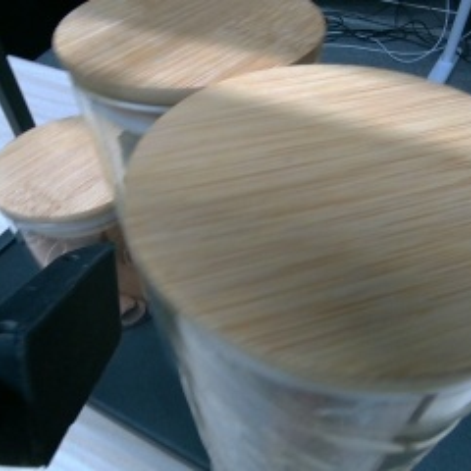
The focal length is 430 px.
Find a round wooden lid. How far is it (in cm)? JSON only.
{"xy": [142, 50], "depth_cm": 9.6}
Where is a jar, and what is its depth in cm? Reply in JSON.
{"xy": [48, 189], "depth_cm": 16.2}
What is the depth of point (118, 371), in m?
0.21
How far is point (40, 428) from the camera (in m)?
0.06
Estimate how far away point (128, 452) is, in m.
0.20
